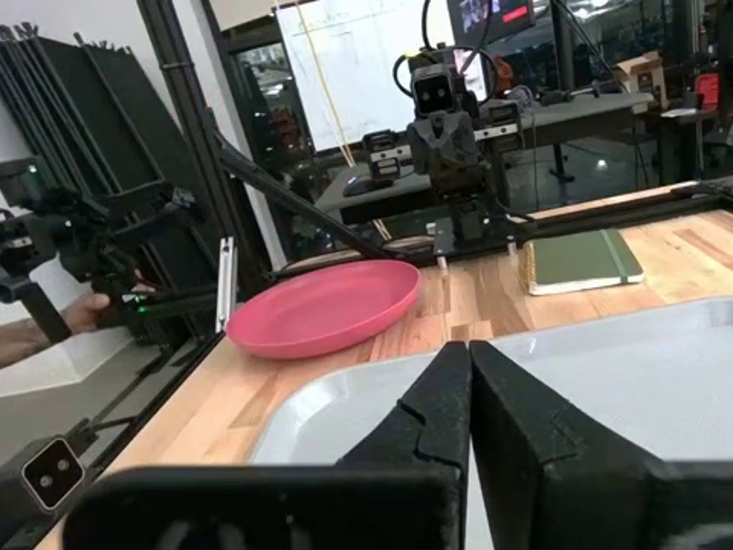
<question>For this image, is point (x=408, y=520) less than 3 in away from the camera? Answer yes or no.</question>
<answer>Yes</answer>
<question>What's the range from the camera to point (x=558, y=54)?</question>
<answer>Somewhere near 140.8 cm.</answer>
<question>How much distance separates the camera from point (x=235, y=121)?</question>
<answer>Depth: 360.1 cm.</answer>
